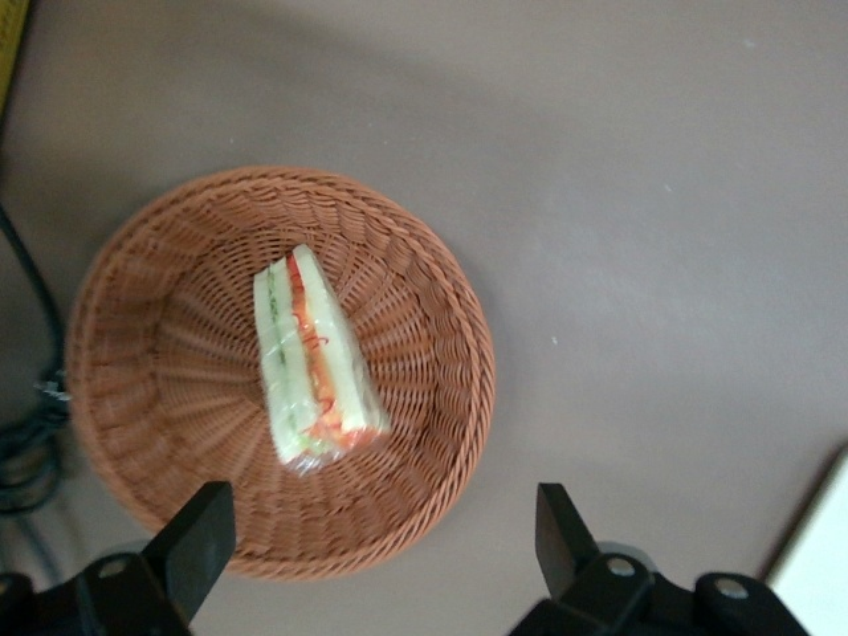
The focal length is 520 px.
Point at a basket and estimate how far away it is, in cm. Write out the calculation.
Location: (133, 265)
Opposite edges: (87, 274), (475, 465)
Span in the image = sqrt((475 - 87)^2 + (465 - 274)^2) = 432 px
Actual span: about 28.9 cm
Distance from the camera = focal length * actual span / span in the image = 520 * 28.9 / 432 = 34.8 cm
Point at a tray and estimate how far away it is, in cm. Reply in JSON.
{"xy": [819, 563], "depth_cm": 43.0}
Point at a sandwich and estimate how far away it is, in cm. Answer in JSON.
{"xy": [314, 359], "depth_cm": 30.1}
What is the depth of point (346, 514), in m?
0.398
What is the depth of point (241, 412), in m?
0.394
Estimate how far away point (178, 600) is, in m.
0.115
